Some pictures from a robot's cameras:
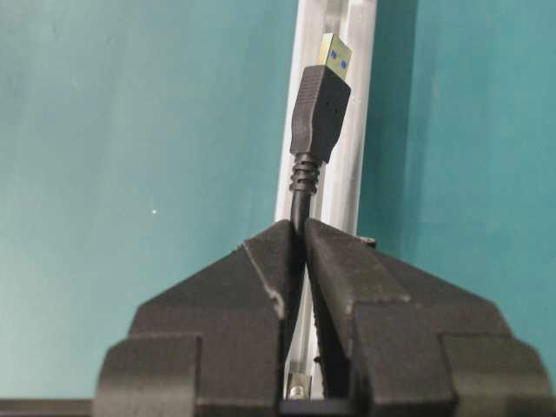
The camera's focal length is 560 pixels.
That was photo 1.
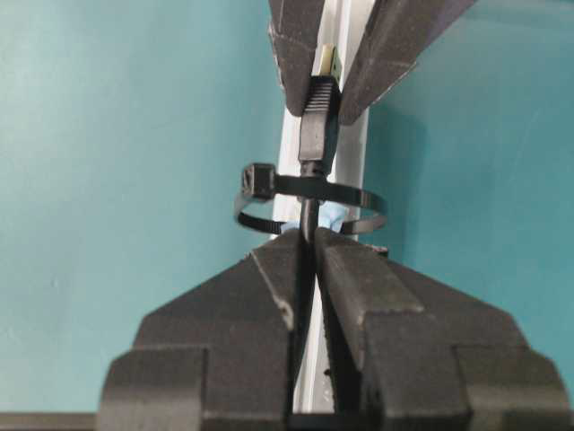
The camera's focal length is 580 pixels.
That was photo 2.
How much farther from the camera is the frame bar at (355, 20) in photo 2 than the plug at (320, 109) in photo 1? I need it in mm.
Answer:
60
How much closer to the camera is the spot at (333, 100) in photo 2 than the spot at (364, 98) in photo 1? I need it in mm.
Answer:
55
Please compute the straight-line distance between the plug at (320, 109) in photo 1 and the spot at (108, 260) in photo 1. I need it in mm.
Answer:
113
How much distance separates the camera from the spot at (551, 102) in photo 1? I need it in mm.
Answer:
233
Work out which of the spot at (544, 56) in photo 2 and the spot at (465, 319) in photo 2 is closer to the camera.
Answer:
spot at (465, 319) in photo 2
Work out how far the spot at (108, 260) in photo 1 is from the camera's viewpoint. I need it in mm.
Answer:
224
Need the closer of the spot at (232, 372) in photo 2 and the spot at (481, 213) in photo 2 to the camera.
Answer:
spot at (232, 372) in photo 2
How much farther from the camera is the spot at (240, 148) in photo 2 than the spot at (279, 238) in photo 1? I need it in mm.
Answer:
101
